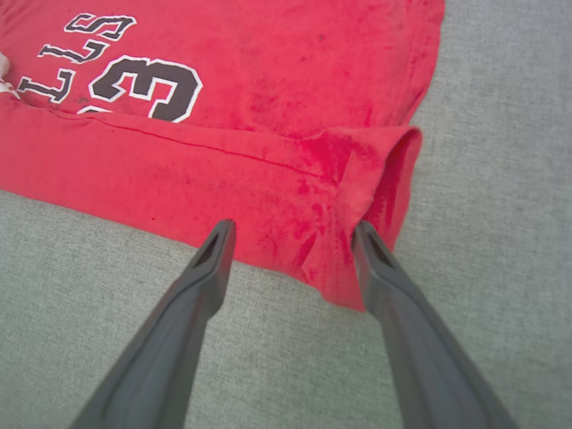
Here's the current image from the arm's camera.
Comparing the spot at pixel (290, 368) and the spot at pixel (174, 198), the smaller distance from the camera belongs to the spot at pixel (290, 368).
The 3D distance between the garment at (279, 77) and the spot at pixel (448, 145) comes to 107 millimeters.
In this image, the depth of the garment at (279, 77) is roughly 180 millimeters.
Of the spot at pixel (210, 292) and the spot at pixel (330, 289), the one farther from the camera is the spot at pixel (330, 289).
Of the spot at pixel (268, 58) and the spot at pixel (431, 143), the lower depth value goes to the spot at pixel (431, 143).
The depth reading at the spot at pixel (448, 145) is 155 millimeters.
